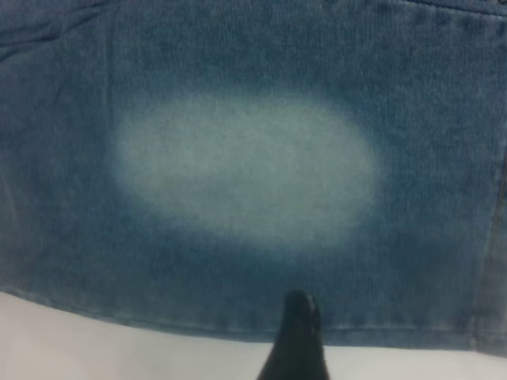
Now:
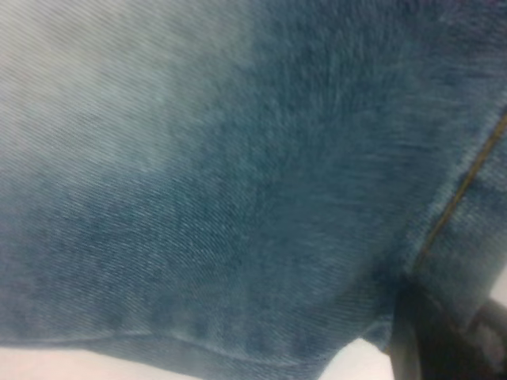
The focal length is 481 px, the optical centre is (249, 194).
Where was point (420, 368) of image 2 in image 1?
on the gripper
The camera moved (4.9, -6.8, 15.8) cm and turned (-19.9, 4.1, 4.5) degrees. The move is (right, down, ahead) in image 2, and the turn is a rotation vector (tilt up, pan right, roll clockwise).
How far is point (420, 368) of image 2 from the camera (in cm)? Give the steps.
Match in image 1: it moves with the camera, so can't triangulate
Estimated depth ~ 8.8 cm
